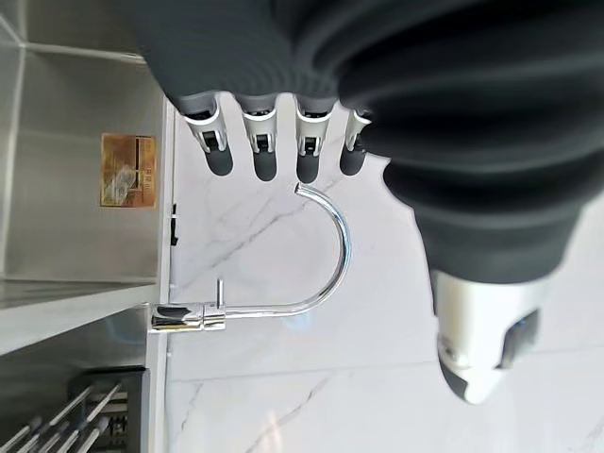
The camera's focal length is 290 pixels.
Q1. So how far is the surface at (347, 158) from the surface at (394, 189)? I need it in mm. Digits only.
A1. 100

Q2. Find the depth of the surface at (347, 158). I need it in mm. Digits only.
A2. 161

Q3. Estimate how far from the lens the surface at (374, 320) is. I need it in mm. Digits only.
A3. 618

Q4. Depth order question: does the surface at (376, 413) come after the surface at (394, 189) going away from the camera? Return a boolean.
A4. true

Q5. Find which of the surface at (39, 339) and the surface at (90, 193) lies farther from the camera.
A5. surface at (90, 193)

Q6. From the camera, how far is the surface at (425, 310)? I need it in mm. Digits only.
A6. 649

